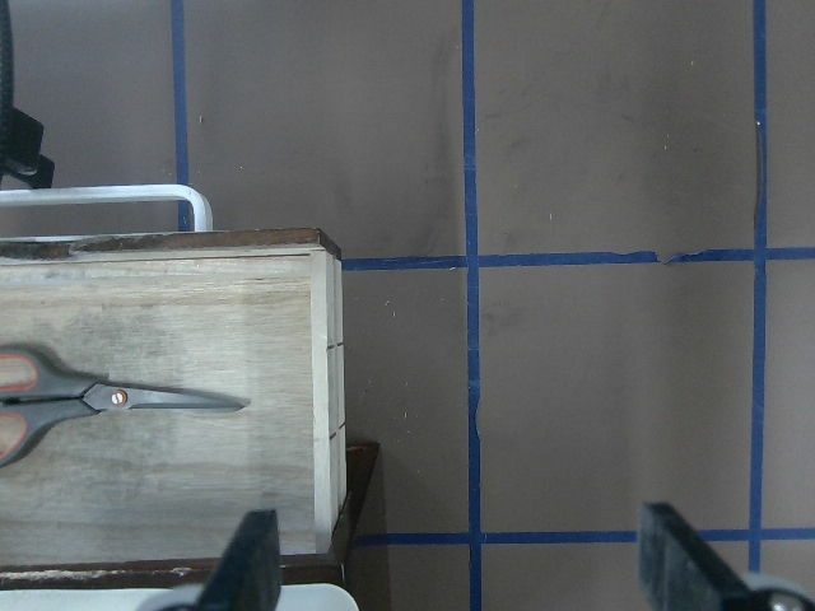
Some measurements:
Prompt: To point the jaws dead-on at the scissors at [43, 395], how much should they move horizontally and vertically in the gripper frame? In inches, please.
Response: left 9.9 in, down 0.9 in

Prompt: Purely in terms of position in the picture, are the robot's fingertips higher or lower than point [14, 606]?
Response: higher

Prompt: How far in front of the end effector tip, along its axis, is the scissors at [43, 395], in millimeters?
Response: 218 mm

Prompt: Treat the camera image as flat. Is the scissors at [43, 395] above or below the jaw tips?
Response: above

